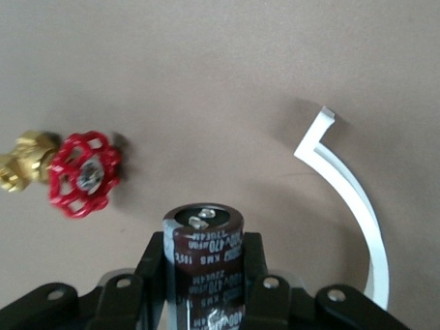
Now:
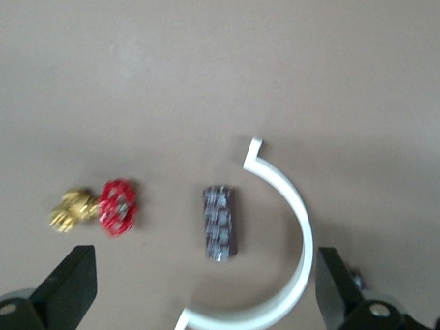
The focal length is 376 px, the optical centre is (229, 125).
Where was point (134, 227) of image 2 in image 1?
[111, 207]
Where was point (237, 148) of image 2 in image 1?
[289, 120]
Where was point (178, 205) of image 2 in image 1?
[180, 188]
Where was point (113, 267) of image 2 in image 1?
[78, 251]
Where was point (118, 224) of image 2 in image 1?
[81, 201]
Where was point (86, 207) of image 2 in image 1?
[39, 165]
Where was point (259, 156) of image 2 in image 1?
[323, 143]
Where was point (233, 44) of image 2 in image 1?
out of view
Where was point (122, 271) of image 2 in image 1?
[89, 259]
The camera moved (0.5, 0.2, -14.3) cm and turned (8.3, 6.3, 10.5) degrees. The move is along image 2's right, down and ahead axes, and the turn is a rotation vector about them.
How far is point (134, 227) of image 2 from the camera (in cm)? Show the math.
Same point in image 1: (111, 207)
Lens distortion: small
Without the rotation = (111, 207) rotated by (-8.3, -6.3, -10.5) degrees = (81, 297)
Shift in y = 297 - 227 = 70 px
Pixels from centre = 297 - 125 = 172 px
Depth = (focal length * move down - pixels from centre * move ahead) / shift = (376 * 0.2 - 172 * (-14.3)) / 70 = (75.2 - (-2459.6)) / 70 = 2534.8 / 70 = 36.2 cm
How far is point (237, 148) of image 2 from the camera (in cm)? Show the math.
Same point in image 1: (289, 120)
Lens distortion: small
Without the rotation = (289, 120) rotated by (-8.3, -6.3, -10.5) degrees = (251, 167)
Shift in y = 167 - 148 = 19 px
Pixels from centre = 167 - 125 = 42 px
Depth = (focal length * move down - pixels from centre * move ahead) / shift = (376 * 0.2 - 42 * (-14.3)) / 19 = (75.2 - (-600.6)) / 19 = 675.8 / 19 = 35.6 cm
